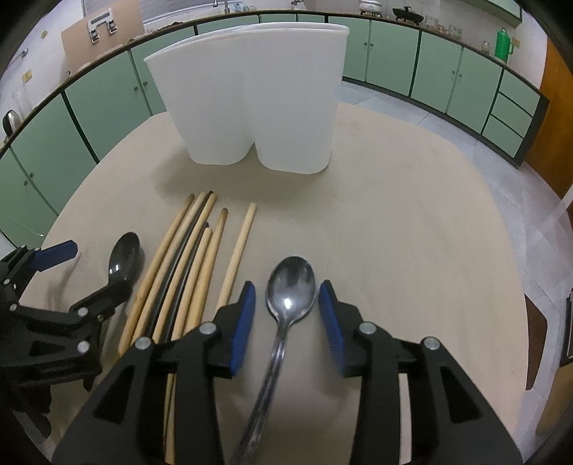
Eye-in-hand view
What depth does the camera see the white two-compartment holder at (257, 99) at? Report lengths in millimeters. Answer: Around 132 mm.
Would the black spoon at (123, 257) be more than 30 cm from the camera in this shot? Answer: No
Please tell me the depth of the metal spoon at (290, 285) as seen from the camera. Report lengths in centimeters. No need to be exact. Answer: The depth is 12 cm.
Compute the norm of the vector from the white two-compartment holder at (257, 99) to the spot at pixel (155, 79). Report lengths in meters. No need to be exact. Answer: My estimate is 0.09 m.
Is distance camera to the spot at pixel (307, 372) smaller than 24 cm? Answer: Yes
